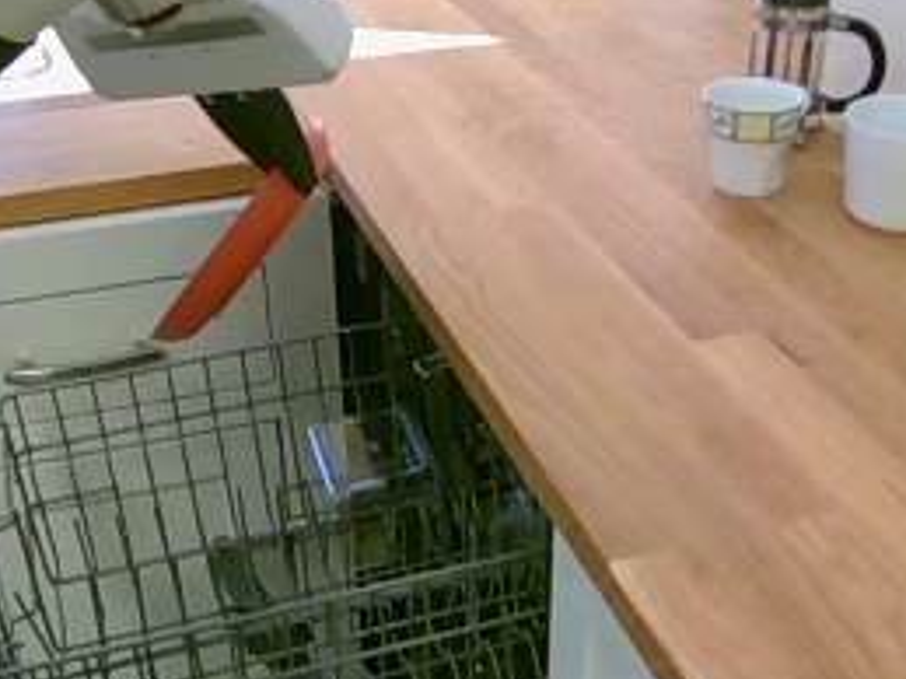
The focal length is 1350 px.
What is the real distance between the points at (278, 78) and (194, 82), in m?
0.07
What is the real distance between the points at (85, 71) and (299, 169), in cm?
14.7
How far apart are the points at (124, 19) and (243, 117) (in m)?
0.11
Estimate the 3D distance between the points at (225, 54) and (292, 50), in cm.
5.2
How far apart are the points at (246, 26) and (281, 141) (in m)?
0.11
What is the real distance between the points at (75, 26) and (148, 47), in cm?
5.0
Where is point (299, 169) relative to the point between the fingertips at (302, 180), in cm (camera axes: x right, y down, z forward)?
0.0, -0.3, -1.9
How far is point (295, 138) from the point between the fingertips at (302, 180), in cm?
3.6
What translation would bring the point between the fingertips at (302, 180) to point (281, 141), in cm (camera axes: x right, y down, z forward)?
-0.8, -1.7, -4.2
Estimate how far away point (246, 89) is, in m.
0.82
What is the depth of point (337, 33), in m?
0.77
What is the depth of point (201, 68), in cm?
81.0
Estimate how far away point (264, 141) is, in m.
0.86
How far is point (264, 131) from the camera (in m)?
0.85
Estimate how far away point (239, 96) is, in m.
0.83
